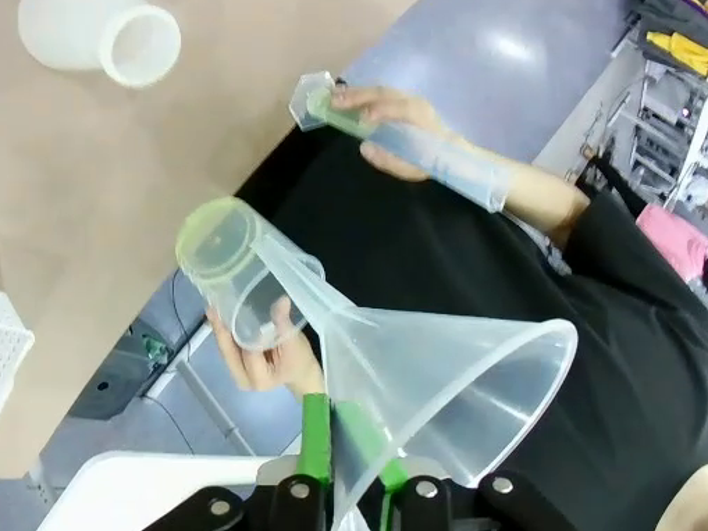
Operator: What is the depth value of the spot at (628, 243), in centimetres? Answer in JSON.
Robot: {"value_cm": 60.6}
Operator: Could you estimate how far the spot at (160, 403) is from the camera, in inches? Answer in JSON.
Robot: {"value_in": 86.9}
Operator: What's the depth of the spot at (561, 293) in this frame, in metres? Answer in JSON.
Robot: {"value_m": 0.556}
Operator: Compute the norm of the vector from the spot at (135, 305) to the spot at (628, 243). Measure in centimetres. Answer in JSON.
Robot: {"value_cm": 64.0}
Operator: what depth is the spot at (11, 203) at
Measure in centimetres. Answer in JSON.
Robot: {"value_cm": 39.1}
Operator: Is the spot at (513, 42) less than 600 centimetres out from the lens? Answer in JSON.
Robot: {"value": true}
